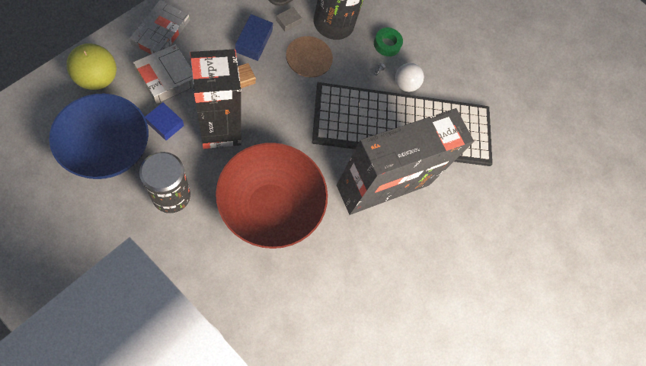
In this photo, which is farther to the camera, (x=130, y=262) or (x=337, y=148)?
(x=337, y=148)

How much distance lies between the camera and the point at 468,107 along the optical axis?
1.028 meters

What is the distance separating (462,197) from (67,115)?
2.390 feet

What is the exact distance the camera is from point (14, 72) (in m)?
1.691

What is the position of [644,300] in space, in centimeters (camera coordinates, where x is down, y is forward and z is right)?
(22.3, 95.9, 60.7)

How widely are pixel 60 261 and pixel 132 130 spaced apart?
25.0 centimetres

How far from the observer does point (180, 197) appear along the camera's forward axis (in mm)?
830

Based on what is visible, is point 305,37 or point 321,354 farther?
point 305,37

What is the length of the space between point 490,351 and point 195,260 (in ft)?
1.751

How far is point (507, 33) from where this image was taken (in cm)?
113.3

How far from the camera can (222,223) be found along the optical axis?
88.7 cm

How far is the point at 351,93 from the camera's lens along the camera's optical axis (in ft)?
3.272

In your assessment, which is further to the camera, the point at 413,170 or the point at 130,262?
the point at 413,170

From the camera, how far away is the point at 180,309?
0.224 meters

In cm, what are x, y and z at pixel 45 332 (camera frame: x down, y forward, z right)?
(6.5, 22.2, -12.2)

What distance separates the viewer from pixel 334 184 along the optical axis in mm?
943

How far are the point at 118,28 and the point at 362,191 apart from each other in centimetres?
58.2
